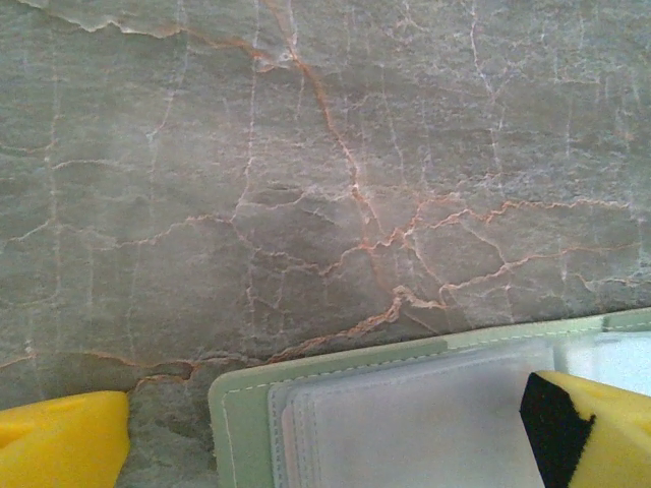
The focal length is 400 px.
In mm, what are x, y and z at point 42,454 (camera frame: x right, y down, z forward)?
(-47, 36, 67)

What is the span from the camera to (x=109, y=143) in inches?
3.68

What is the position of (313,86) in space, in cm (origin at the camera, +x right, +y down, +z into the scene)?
(-0.2, -3.9, 9.9)

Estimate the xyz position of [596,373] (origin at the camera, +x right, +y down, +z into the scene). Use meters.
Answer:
(0.073, 0.034, 0.104)

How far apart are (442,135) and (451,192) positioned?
0.048 ft

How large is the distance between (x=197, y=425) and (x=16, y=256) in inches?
2.28

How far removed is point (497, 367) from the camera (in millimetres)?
102

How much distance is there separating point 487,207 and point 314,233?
0.046m

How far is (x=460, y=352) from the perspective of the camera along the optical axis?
10.2 centimetres

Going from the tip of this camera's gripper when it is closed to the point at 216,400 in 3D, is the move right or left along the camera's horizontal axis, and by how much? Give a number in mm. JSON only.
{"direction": "left", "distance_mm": 26}

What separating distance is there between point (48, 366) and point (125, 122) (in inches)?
2.36

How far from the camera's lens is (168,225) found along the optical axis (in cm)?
9.5

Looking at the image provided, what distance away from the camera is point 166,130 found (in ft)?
0.311

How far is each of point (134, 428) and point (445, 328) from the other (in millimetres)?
80

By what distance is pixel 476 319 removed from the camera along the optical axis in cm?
10.4

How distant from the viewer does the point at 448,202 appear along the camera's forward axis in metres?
0.103

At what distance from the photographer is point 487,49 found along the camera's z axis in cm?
10.3

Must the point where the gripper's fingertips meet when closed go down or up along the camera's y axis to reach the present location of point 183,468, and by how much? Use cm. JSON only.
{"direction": "down", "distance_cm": 2.0}

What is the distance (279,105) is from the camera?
9.8cm

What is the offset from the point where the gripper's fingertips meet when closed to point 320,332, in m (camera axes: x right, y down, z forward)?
(-0.001, -0.013, 0.006)

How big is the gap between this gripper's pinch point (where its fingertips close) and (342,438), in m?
0.012

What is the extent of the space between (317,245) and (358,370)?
0.032 metres
